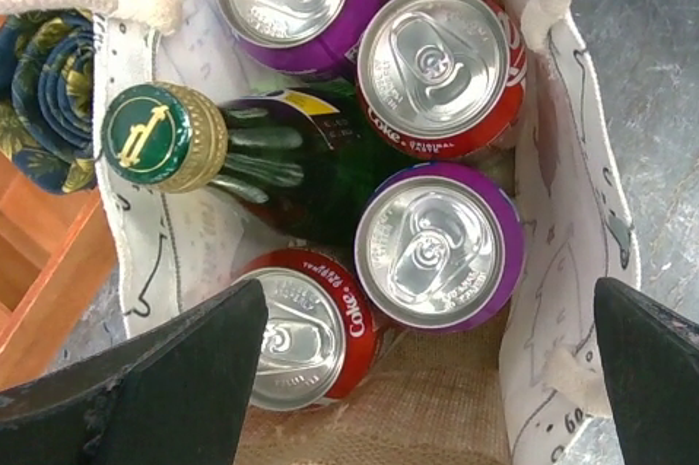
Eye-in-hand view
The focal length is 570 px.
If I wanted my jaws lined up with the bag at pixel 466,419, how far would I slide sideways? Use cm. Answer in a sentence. The left/right displacement of the bag at pixel 466,419 relative to the tool tip is 1.5 cm to the right.
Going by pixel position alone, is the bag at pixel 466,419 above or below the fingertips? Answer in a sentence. In the picture, the bag at pixel 466,419 is below the fingertips.
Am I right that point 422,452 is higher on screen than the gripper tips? No.
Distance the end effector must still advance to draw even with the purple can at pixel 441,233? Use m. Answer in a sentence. Counting only the direction the gripper points, the purple can at pixel 441,233 is ahead of the jaw tips by 0.041 m.
